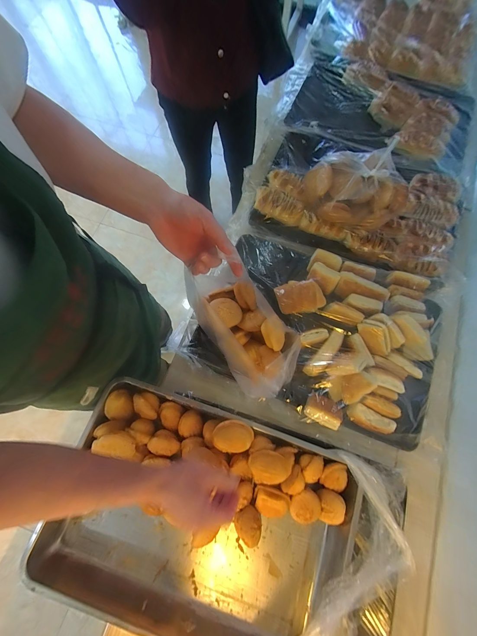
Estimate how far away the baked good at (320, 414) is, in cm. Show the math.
Edge pixels: (305, 403), (342, 419)
Actual size ≈ 9.5 cm
Apparent size = sqrt((342 - 305)^2 + (419 - 403)^2) = 40 px
Focal length ≈ 240 px
Distance from the camera = focal length * actual size / apparent size = 240 * 9.5 / 40 = 57.0 cm
